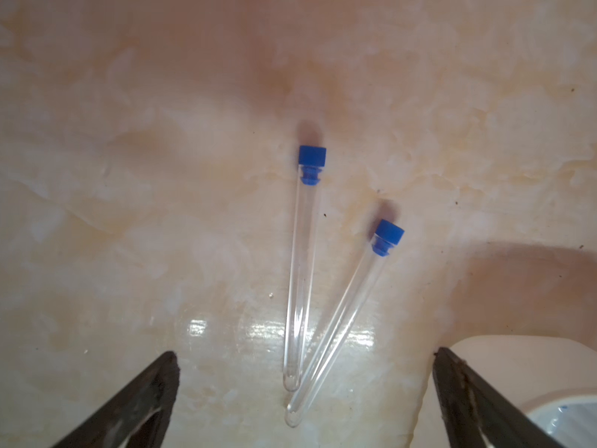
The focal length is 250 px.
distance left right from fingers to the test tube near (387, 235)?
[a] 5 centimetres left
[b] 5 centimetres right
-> [b]
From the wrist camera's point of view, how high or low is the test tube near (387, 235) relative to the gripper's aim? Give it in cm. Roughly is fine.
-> 1 centimetre up.
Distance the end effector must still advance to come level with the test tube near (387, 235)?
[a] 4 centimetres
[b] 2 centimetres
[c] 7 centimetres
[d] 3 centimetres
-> [c]
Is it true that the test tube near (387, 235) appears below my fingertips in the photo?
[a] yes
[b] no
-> [b]
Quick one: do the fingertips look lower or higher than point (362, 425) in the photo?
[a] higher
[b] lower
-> [a]
